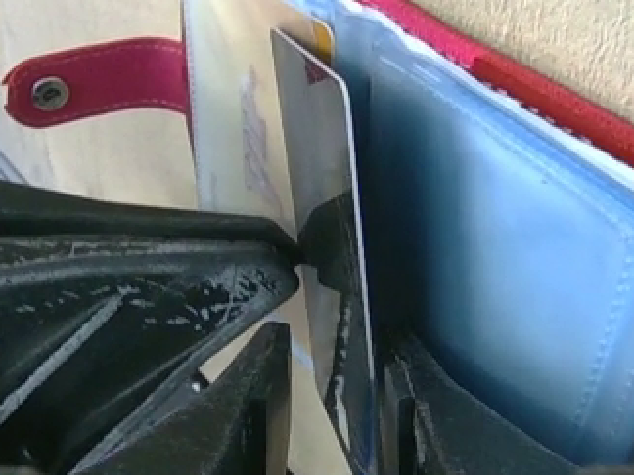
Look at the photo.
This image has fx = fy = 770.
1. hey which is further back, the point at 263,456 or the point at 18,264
the point at 18,264
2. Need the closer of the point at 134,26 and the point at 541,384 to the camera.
the point at 541,384
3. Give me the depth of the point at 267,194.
~17.4 centimetres
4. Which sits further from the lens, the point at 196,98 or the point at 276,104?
the point at 196,98
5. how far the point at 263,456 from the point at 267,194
~8.8 centimetres
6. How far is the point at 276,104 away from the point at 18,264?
~5.9 centimetres
